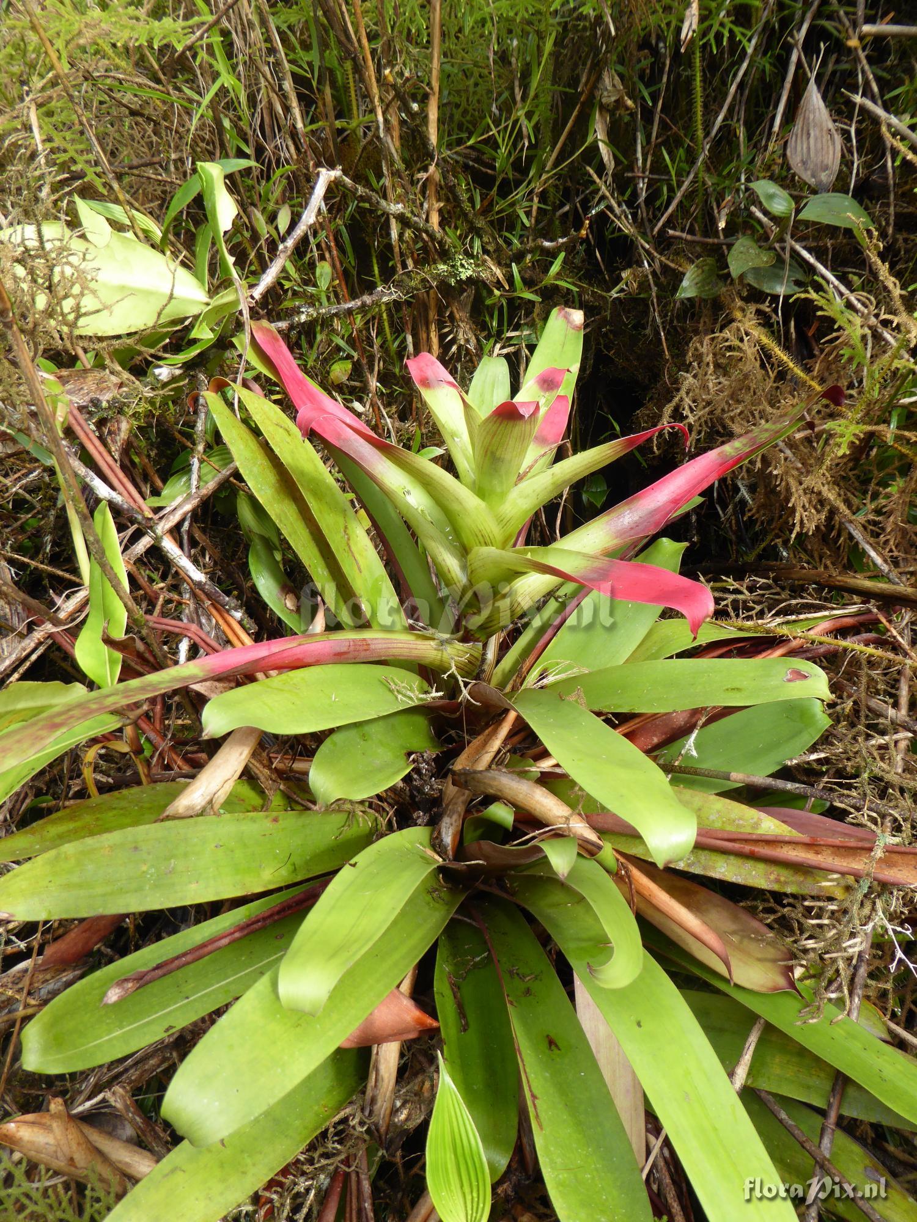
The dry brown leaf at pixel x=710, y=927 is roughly 3.8 centimetres across.
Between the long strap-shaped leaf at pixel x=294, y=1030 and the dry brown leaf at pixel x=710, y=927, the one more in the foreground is the long strap-shaped leaf.
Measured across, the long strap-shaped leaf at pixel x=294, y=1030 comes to 4.7 centimetres.
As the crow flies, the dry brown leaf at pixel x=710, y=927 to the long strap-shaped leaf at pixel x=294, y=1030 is 24.2 centimetres.
